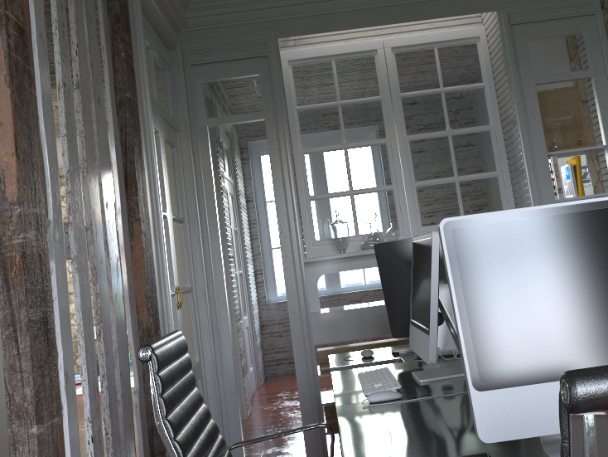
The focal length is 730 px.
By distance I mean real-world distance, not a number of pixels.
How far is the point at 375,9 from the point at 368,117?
0.75m

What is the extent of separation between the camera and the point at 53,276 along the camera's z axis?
2151 millimetres

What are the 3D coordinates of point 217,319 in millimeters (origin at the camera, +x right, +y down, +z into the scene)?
(-540, 565, 4665)

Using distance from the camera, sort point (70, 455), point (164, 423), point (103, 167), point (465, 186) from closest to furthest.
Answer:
point (164, 423)
point (70, 455)
point (103, 167)
point (465, 186)

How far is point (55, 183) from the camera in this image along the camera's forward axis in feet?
7.28

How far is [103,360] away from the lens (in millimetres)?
2535

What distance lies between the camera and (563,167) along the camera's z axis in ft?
16.1

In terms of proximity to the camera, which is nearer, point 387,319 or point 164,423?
point 164,423

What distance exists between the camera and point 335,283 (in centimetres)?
856

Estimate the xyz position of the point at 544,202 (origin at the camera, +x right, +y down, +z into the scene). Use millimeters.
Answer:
(1541, -165, 4676)

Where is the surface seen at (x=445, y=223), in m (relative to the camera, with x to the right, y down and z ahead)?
(0.28, -0.01, 1.44)

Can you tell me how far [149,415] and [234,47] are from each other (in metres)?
2.59

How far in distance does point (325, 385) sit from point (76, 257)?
17.1 ft

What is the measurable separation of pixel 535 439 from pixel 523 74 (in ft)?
11.7

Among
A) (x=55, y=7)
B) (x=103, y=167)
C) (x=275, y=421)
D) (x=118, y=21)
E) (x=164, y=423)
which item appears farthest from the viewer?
(x=275, y=421)

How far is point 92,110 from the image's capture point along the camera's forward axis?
2734mm

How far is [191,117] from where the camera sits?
4719mm

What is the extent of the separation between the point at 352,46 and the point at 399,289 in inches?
97.7

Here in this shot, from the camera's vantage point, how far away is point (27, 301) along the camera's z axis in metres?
1.81

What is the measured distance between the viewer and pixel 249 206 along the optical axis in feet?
27.9

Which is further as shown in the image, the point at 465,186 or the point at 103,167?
the point at 465,186

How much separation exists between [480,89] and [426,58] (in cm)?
44

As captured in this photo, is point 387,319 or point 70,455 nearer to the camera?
point 70,455
